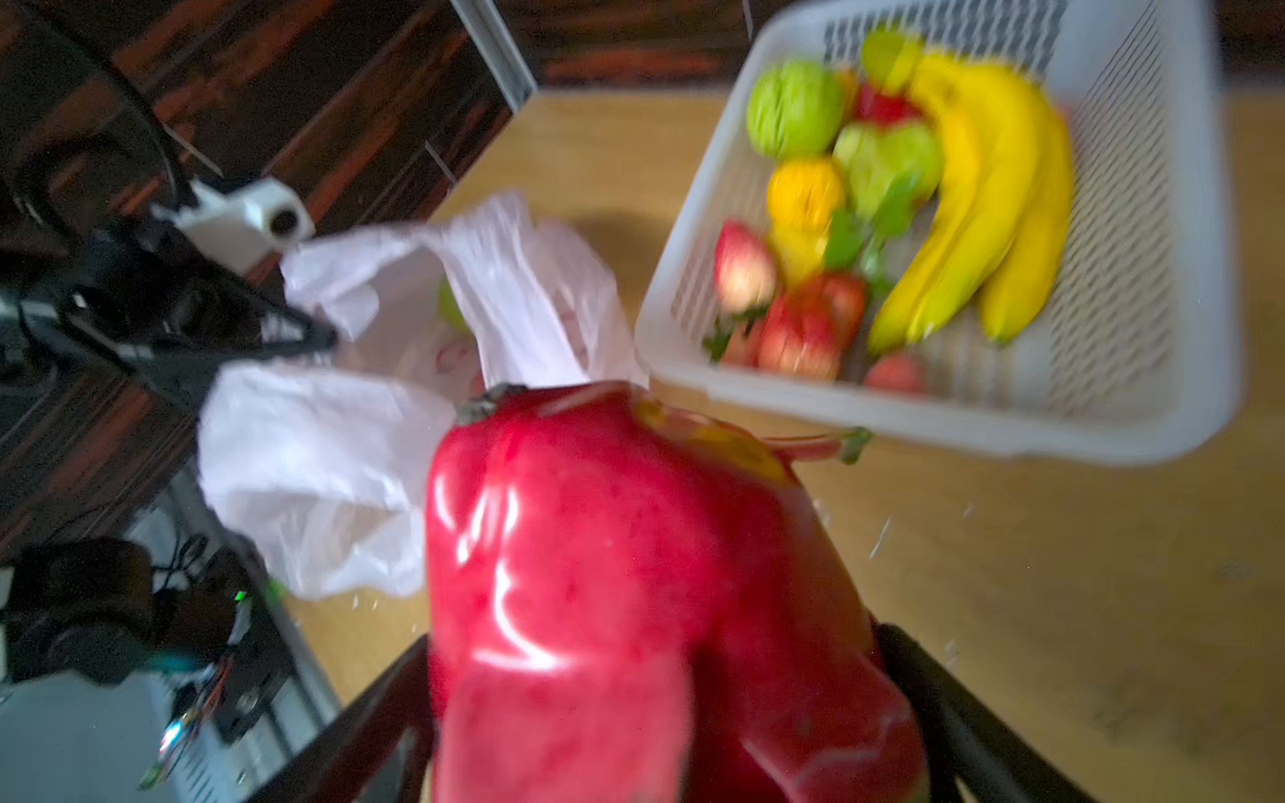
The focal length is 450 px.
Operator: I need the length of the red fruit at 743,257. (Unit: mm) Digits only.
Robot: 60
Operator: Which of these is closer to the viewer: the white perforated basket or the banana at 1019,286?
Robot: white perforated basket
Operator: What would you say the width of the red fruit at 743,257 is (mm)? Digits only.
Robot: 42
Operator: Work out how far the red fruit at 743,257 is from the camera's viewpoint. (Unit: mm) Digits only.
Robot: 314
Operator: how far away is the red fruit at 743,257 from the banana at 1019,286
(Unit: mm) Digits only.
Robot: 166
